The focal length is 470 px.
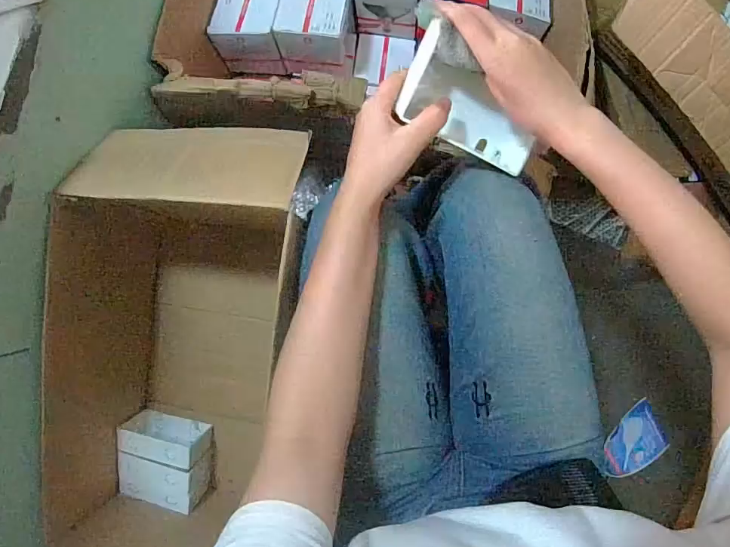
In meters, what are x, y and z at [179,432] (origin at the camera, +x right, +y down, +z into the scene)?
(-0.299, 0.261, 0.685)

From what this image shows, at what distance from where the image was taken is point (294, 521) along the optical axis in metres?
0.274

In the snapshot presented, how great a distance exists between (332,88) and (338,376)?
41.0cm

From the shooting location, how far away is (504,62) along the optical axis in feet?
1.072

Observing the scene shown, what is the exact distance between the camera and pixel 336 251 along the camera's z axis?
1.277 ft

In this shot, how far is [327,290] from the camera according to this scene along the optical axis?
38.0 cm

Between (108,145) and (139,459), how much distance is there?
1.569ft

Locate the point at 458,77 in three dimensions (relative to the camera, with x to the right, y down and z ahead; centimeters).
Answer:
(9.6, -19.1, 42.1)

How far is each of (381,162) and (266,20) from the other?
0.517 m

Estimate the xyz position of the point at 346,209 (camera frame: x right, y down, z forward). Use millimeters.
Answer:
(-15, -54, 394)

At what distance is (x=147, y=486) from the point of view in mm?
629

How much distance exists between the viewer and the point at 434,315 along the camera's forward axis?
0.496m

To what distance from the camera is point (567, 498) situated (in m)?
0.413

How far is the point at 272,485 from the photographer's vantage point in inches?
12.45

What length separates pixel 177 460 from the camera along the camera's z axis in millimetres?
625
